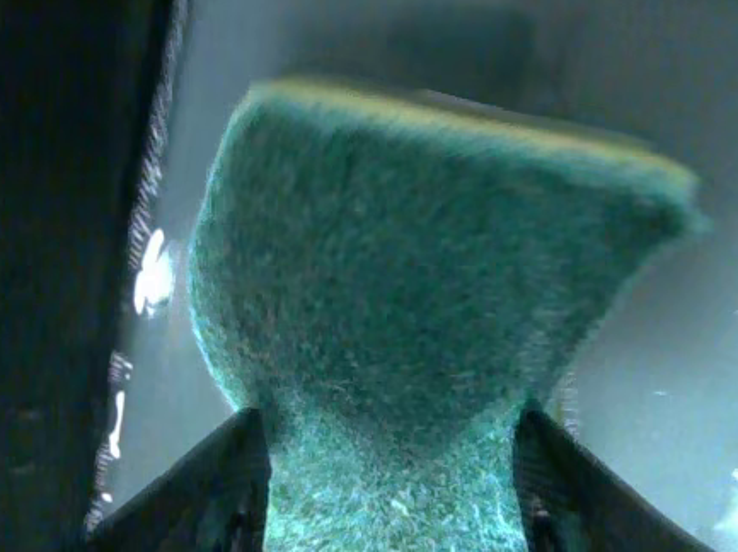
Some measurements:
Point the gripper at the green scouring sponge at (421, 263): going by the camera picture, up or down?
up
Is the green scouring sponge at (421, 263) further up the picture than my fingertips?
yes
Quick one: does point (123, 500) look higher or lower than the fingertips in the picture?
lower
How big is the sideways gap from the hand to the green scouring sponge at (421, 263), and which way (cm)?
0.5 cm right
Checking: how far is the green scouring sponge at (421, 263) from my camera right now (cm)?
8.4 cm
